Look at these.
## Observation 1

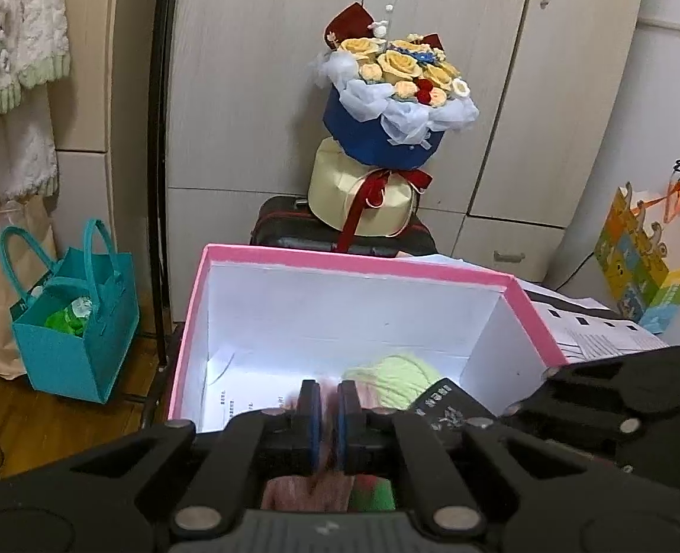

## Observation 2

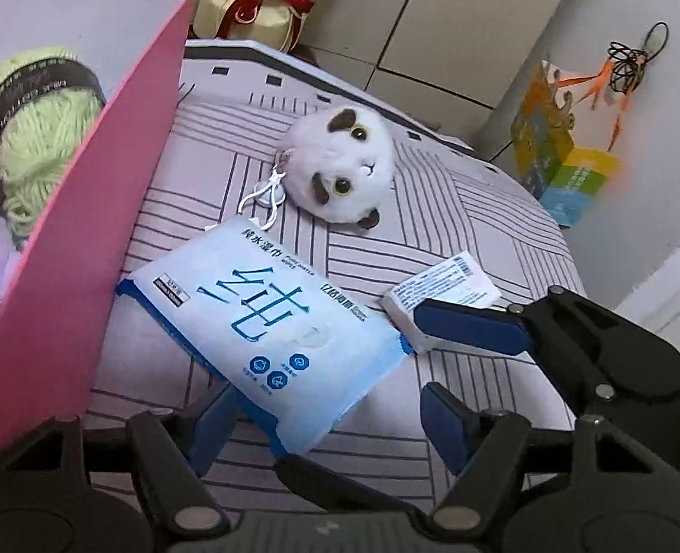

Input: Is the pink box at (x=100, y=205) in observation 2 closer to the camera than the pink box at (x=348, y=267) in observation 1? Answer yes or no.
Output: Yes.
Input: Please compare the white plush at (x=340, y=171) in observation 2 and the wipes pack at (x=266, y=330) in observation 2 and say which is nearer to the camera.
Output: The wipes pack.
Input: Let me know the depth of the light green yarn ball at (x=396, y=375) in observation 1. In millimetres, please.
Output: About 246 mm.
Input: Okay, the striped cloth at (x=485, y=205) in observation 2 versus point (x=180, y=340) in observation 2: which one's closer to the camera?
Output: Point (x=180, y=340) in observation 2.
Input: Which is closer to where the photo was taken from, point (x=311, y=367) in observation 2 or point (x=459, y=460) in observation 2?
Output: Point (x=459, y=460) in observation 2.
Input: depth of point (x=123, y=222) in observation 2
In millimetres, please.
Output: About 192 mm.
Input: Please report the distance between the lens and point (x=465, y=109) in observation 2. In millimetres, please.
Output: About 1056 mm.
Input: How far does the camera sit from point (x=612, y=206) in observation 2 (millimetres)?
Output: About 663 mm.
